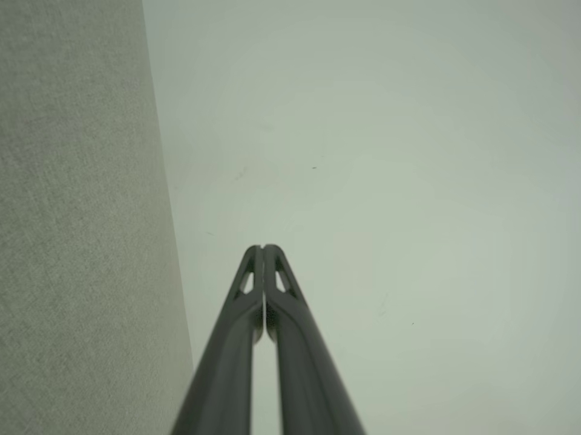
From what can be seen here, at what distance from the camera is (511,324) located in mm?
783

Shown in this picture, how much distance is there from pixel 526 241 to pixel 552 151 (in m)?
0.193

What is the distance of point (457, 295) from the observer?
0.736m

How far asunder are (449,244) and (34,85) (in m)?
0.733

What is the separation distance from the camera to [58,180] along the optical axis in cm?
14.9

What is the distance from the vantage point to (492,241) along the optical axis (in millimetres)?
677

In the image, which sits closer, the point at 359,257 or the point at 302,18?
the point at 302,18

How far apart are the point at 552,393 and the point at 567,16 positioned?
0.958m

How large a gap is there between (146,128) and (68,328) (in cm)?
19.0

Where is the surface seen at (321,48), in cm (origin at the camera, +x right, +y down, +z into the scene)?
(5.3, -28.8, 49.7)

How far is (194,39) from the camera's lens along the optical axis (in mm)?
477

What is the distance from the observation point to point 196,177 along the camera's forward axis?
0.586m

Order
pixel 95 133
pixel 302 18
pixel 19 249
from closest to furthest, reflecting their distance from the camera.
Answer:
pixel 19 249 < pixel 95 133 < pixel 302 18

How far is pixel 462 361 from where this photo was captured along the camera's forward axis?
838 mm

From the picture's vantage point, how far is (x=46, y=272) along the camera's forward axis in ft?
0.460

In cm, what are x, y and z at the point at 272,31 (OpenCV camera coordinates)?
(-2.9, -31.2, 48.0)

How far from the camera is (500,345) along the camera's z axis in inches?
32.15

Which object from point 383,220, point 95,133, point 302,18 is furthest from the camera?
point 383,220

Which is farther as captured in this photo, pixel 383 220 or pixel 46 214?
pixel 383 220

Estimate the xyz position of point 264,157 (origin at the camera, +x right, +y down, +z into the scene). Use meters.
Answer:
(-0.051, -0.120, 0.580)

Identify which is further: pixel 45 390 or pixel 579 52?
pixel 579 52

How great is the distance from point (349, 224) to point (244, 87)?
1.150ft

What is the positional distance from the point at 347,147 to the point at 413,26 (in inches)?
8.59
